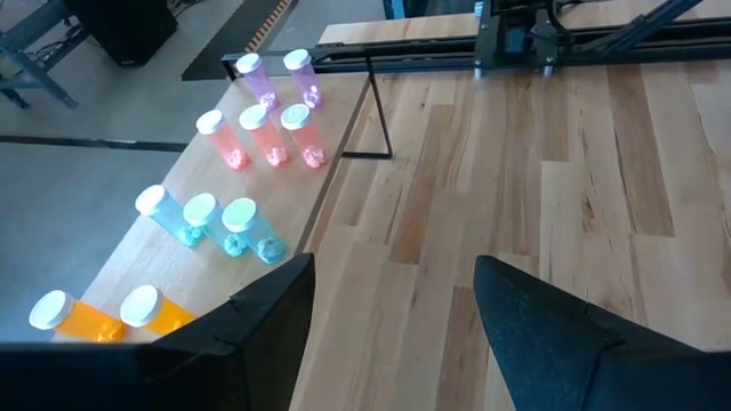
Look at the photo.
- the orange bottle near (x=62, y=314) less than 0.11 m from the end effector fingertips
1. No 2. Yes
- 1. No
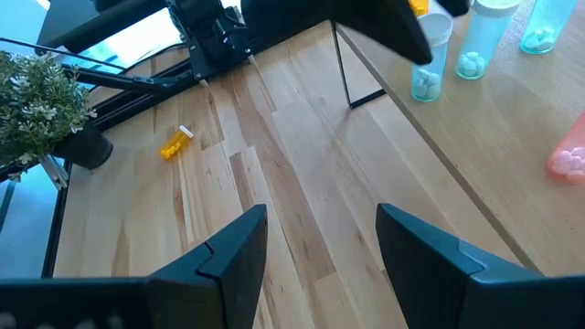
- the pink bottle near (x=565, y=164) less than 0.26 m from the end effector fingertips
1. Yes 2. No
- 1. Yes
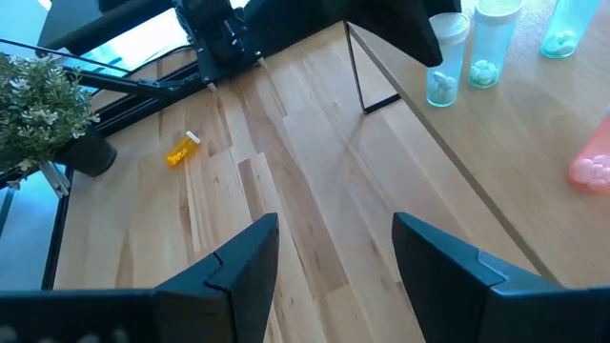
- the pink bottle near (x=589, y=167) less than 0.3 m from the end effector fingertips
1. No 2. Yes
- 2. Yes
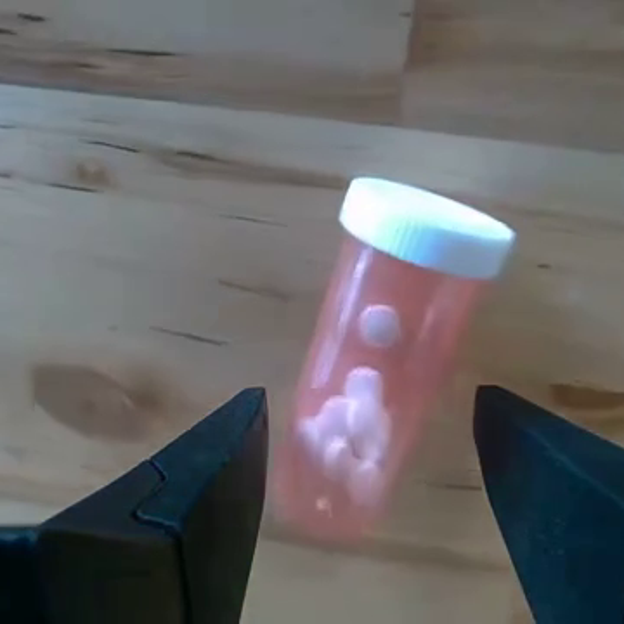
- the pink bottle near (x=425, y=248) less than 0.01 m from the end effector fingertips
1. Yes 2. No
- 2. No
